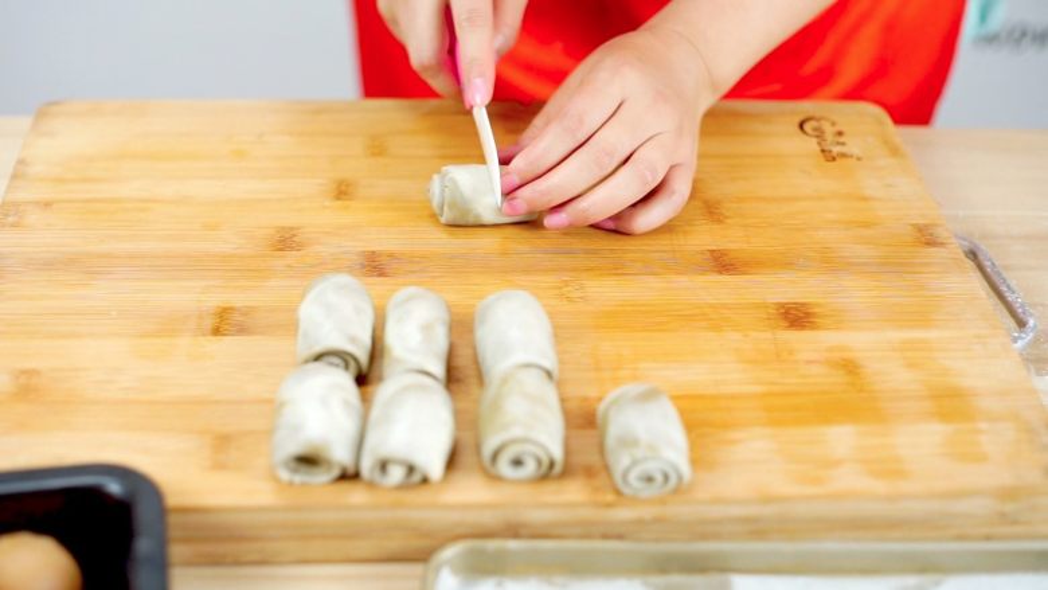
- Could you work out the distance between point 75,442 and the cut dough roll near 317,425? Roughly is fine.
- 11 cm
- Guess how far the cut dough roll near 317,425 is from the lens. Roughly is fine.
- 68 cm
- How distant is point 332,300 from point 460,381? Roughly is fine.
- 7 cm
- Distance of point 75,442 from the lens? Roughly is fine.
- 70 cm
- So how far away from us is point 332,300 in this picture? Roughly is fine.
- 75 cm
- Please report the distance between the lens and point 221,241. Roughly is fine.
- 82 cm
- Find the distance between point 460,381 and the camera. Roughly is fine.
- 74 cm
